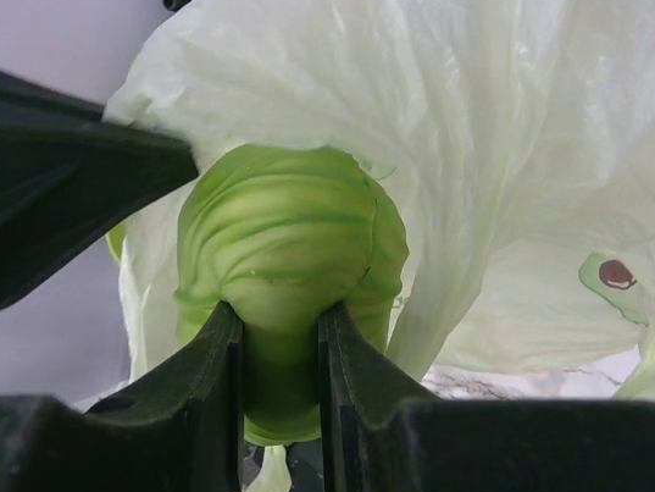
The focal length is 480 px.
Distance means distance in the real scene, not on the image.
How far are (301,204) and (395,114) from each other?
0.057 meters

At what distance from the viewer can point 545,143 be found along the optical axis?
191mm

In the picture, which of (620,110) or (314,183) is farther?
(620,110)

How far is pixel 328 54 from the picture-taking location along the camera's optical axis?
15.4 cm

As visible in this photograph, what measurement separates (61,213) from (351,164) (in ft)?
0.283

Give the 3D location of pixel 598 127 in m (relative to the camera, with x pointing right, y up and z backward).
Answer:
(0.106, 0.046, -0.191)

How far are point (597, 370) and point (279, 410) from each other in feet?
0.949

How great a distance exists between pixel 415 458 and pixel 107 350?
84.9 cm

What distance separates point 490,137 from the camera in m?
0.178

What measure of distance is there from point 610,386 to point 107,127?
1.141 feet

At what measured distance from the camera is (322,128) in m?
0.146

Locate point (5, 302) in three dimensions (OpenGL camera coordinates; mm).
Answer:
(-92, -16, -132)

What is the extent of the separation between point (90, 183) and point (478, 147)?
0.132 meters

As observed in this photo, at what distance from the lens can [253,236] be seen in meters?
0.127

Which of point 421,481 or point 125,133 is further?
point 125,133

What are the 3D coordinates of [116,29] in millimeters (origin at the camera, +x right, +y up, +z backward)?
(-263, 269, -581)

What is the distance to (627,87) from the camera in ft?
0.609

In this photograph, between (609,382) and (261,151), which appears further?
(609,382)

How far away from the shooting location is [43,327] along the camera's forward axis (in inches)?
26.75

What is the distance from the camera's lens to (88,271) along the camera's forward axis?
69.5 centimetres

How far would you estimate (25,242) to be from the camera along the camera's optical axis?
0.442 ft

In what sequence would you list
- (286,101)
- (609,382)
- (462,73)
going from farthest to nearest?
1. (609,382)
2. (462,73)
3. (286,101)

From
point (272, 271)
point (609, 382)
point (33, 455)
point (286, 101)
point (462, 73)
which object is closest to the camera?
point (33, 455)
